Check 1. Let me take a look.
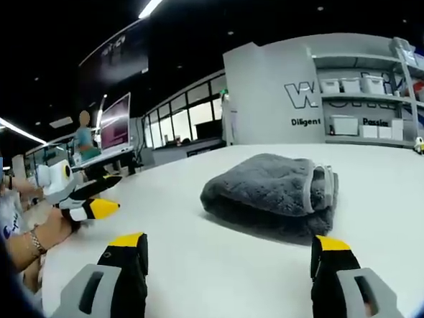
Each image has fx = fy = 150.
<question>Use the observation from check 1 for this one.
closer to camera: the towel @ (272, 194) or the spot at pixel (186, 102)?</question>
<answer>Closer: the towel @ (272, 194)</answer>
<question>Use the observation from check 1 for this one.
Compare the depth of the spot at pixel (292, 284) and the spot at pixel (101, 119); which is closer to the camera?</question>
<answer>Closer: the spot at pixel (292, 284)</answer>
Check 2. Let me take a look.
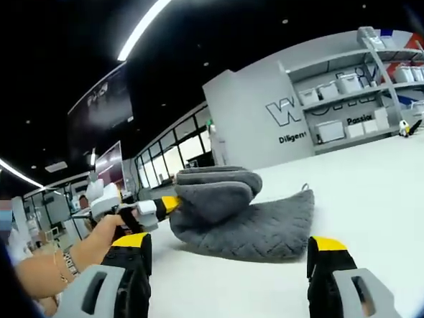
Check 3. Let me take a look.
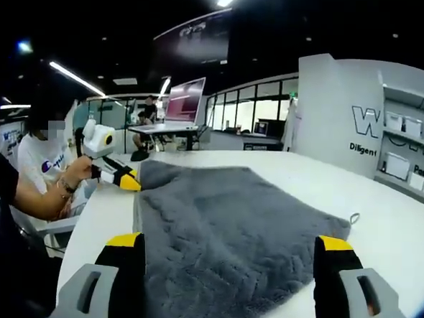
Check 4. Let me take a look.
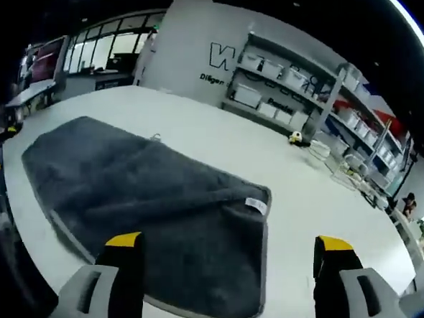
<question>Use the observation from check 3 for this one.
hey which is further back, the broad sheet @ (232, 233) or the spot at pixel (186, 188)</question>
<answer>I think the spot at pixel (186, 188).</answer>
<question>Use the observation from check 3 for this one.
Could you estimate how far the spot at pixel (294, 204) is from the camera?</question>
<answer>Estimated at 28 cm.</answer>
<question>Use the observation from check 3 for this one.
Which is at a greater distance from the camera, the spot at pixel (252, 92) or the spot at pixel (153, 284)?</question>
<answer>Looks like the spot at pixel (252, 92).</answer>
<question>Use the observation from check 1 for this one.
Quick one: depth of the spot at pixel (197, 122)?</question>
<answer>The camera is 460 cm from the spot at pixel (197, 122).</answer>
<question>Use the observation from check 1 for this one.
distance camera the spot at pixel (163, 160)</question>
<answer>Its depth is about 287 cm.</answer>
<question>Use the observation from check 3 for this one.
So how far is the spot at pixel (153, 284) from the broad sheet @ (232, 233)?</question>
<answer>roughly 13 cm</answer>
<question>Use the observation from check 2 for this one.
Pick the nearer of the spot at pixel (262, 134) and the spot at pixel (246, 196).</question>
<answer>The spot at pixel (246, 196) is nearer the lens.</answer>
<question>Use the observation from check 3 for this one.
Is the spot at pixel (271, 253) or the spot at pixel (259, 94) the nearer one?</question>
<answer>The closer one is the spot at pixel (271, 253).</answer>
